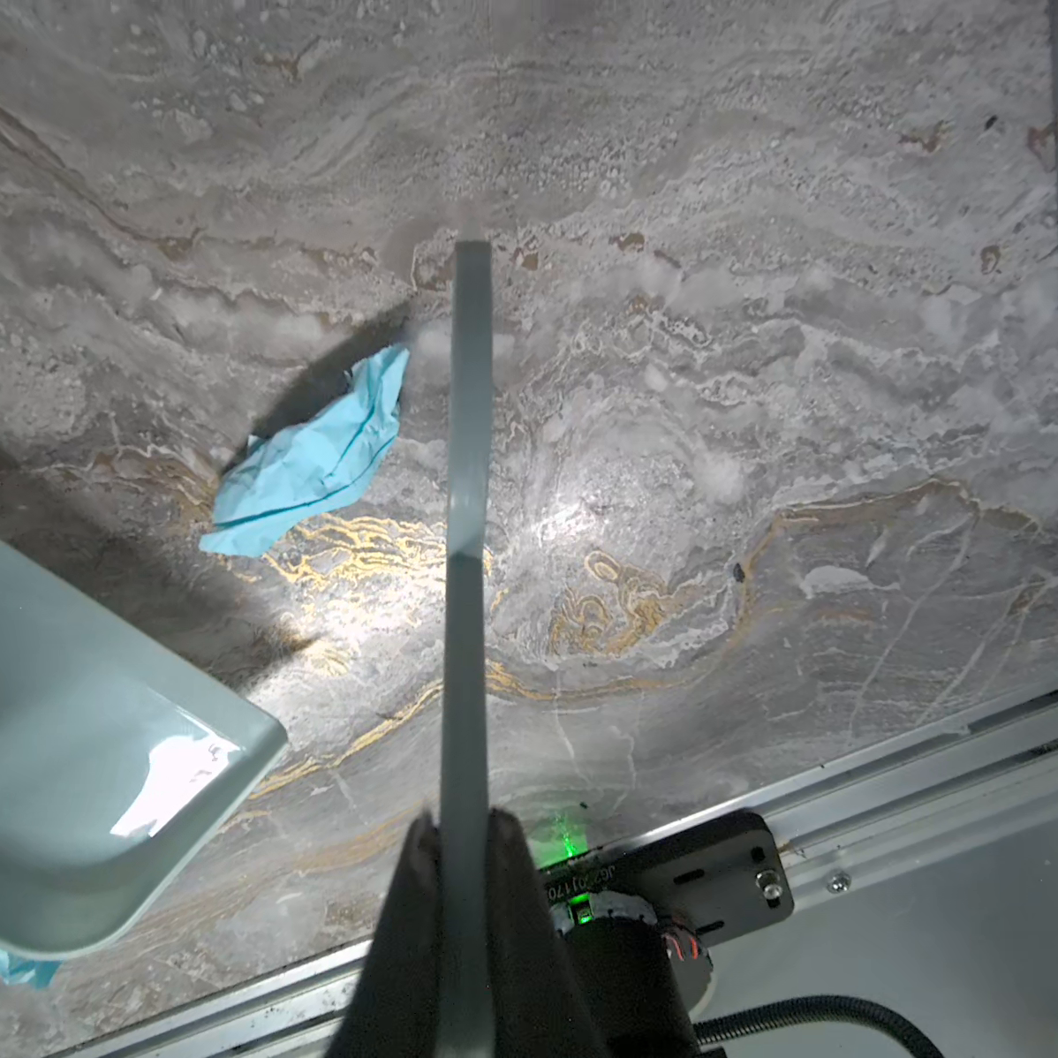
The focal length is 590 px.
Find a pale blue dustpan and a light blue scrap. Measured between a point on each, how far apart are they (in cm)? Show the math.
Pale blue dustpan: pixel (23, 761), depth ≈ 22.3 cm
Light blue scrap: pixel (306, 471), depth ≈ 21.8 cm
Gap in the image plane ≈ 14.8 cm
Depth gap = 22.3 - 21.8 = 0.5 cm
Distance = √(gap in the image plane² + depth gap²) = √(14.8² + 0.5²) = 14.8 cm
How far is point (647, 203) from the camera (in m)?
0.196
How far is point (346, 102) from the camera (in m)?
0.182
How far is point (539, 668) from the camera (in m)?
0.261
